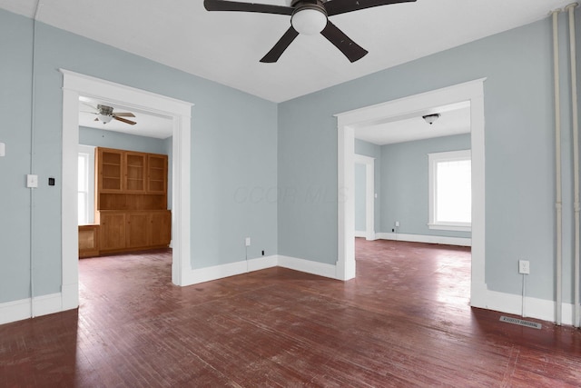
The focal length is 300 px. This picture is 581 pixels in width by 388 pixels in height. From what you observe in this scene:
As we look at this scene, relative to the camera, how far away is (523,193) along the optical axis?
2.90 meters

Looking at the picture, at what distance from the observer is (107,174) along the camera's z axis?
6.74 metres

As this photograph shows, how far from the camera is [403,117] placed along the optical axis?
3822mm

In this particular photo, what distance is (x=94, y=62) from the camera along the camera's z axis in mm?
3213

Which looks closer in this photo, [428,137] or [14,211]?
[14,211]

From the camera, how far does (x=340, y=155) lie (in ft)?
14.1

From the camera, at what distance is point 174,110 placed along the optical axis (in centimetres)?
387

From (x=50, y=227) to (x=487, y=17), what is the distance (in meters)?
4.63

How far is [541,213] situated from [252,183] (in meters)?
3.59

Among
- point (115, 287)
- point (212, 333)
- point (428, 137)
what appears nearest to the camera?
point (212, 333)

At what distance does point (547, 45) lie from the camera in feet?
9.14

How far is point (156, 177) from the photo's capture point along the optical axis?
7.40m

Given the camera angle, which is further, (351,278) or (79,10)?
(351,278)

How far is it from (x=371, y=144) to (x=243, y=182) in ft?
16.7

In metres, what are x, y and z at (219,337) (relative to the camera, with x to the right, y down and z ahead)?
(-0.58, 1.17, 2.44)

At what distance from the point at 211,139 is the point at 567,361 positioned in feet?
13.8

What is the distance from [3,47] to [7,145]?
0.88 metres

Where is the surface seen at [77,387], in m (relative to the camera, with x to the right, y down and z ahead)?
(-1.26, 1.14, 1.77)

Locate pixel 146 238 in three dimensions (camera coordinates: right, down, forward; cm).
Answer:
(-329, 102, 686)

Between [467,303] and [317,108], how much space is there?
322 centimetres

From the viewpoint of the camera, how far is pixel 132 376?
188 centimetres

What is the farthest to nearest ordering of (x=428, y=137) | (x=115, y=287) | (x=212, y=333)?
(x=428, y=137)
(x=115, y=287)
(x=212, y=333)
